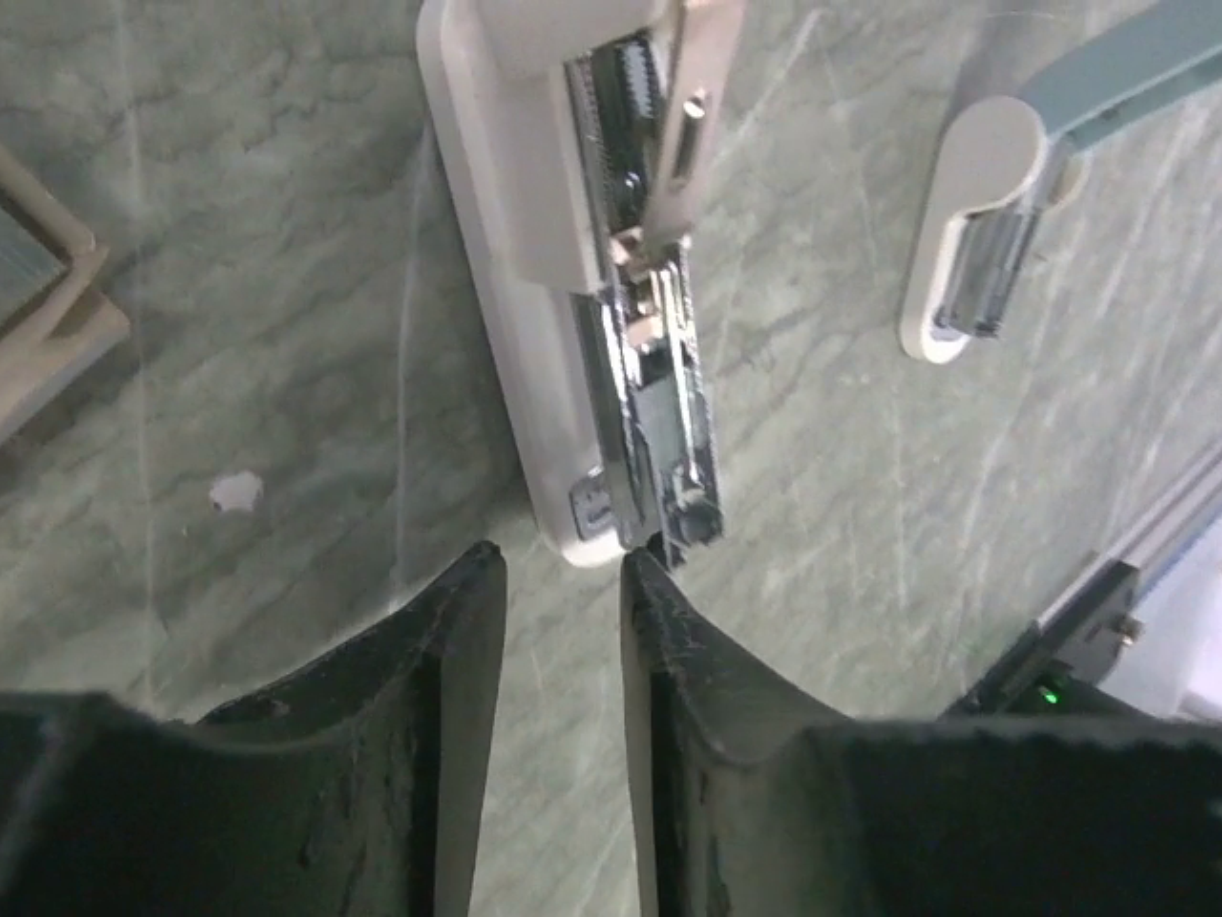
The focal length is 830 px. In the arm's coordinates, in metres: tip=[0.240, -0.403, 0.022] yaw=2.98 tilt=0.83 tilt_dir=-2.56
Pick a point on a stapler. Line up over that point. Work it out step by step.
Stapler: at (1020, 138)
Going straight down, the gripper lands at: (509, 528)
Error right in the picture ≈ 0.127 m
Error up in the picture ≈ 0.073 m
Picture right, in the arm's axes = (cos(yaw), sin(yaw)) = (cos(2.98), sin(2.98)) = (-0.987, 0.161)
Picture up, in the arm's axes = (-sin(yaw), cos(yaw)) = (-0.161, -0.987)
Move = error right * picture right + error up * picture up = 0.127 * (-0.987, 0.161) + 0.073 * (-0.161, -0.987) = (-0.137, -0.052) m
Goal = tip + move = (0.240, -0.403) + (-0.137, -0.052) = (0.103, -0.455) m
Distance to move = sqrt((-0.137)^2 + (-0.052)^2) = 0.147 m
Lined up already (within 0.02 m)? 0.147 >= 0.02, so no
